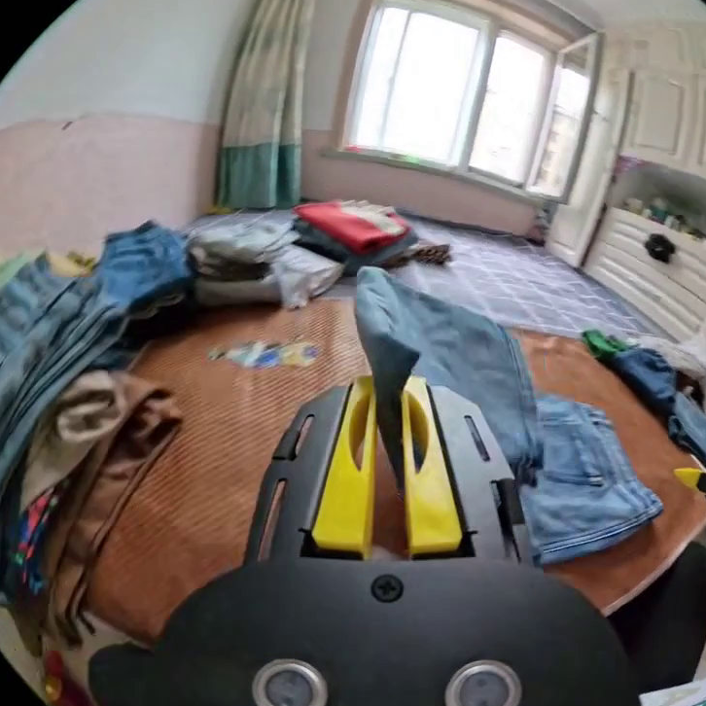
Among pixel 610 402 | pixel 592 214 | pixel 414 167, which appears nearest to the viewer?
pixel 610 402

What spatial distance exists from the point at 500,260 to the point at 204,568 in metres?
2.660

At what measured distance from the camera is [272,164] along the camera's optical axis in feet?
7.701

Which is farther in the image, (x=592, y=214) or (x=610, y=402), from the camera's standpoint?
(x=592, y=214)

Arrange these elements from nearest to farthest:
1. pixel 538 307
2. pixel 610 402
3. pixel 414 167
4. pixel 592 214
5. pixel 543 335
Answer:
pixel 610 402 < pixel 543 335 < pixel 538 307 < pixel 592 214 < pixel 414 167

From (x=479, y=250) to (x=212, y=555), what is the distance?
8.959 ft

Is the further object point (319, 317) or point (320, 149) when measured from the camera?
point (320, 149)

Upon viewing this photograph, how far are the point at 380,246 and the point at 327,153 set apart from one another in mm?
2274

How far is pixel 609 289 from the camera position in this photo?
6.332 feet

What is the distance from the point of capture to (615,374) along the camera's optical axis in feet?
2.874

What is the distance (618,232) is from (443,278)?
7.257 feet

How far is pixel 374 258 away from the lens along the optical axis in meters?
1.271

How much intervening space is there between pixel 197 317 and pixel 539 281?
2277 mm

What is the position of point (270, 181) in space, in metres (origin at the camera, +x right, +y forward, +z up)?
(-0.854, 2.411, 1.704)

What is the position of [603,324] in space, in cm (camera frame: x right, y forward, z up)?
(174.7, 141.5, 25.1)

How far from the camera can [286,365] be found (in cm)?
70.4

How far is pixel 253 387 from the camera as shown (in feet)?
2.031

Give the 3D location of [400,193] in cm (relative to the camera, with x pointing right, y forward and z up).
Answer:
(50.2, 291.6, 189.4)

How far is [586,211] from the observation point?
2.046m

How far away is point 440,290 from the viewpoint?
1286mm

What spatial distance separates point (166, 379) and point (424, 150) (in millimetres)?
3894

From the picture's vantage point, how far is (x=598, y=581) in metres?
0.264
